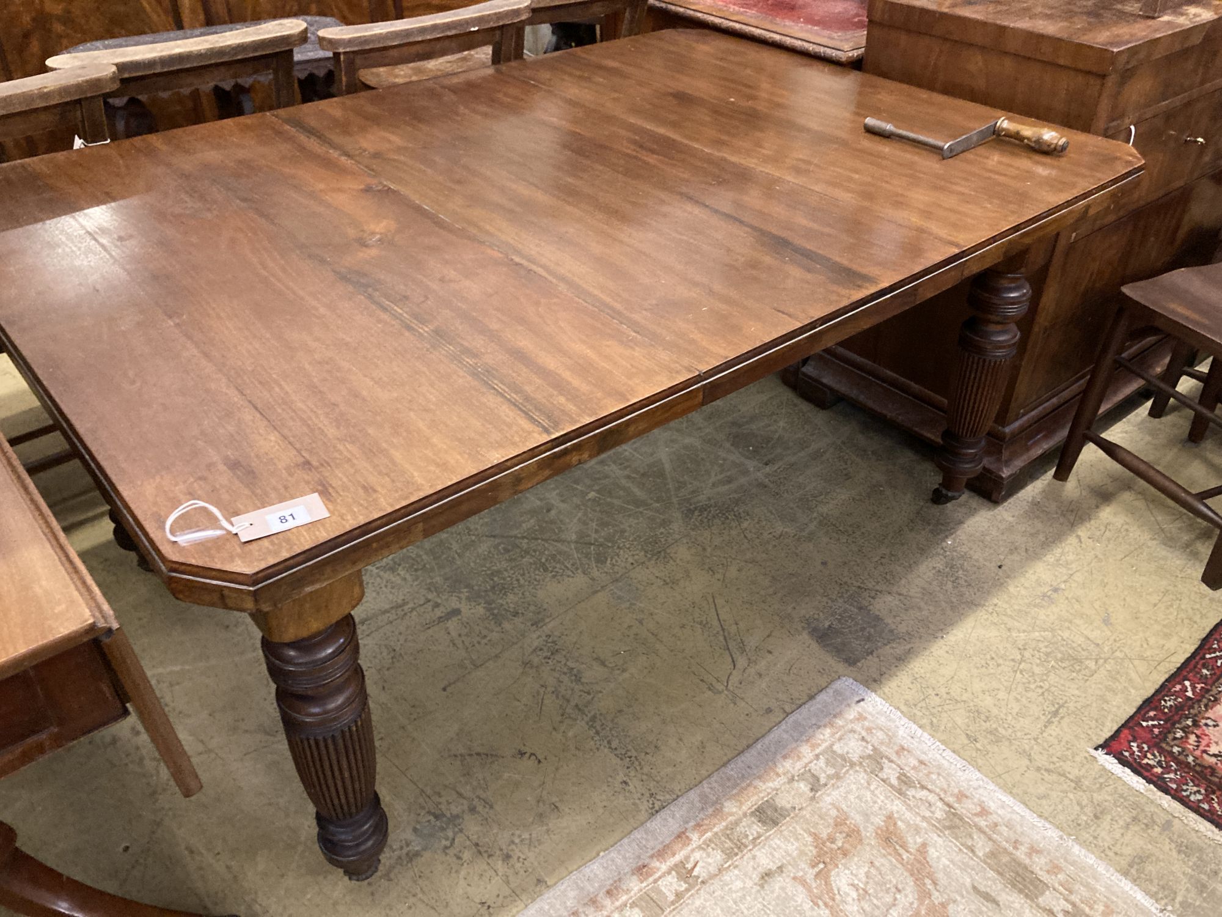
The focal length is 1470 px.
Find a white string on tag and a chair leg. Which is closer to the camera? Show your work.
White string on tag: pixel (200, 530), depth ~ 177.9 cm
Chair leg: pixel (1092, 394), depth ~ 311.2 cm
Compare the depths: 177.9 < 311.2
Closer: white string on tag
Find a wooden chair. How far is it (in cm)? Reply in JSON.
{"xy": [203, 61], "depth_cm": 267.0}
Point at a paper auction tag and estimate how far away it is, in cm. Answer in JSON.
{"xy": [280, 517], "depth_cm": 180.2}
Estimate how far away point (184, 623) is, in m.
2.869
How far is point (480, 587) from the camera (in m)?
2.971
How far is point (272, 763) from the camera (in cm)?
260.1
